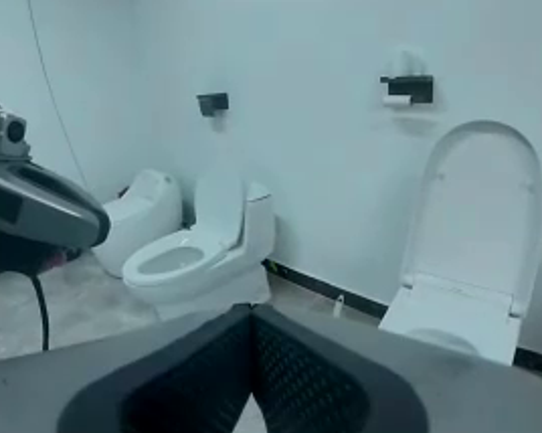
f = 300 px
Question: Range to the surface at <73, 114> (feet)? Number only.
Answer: 6.9

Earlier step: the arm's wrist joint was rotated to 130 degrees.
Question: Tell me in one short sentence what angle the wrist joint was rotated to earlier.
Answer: The wrist joint was rotated to 130 degrees.

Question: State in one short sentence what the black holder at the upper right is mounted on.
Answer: The black holder is mounted on the wall.

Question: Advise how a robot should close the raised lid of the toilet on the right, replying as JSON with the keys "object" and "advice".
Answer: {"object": "raised toilet lid on the right", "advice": "Pull the top edge forward gently, then lower it slowly so it doesn't slam."}

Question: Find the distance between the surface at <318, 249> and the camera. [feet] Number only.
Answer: 5.5

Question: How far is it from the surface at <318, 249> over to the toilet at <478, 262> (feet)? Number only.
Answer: 2.9

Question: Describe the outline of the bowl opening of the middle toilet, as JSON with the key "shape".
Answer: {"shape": "oval"}

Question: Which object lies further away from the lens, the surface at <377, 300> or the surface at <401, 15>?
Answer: surface at <377, 300>

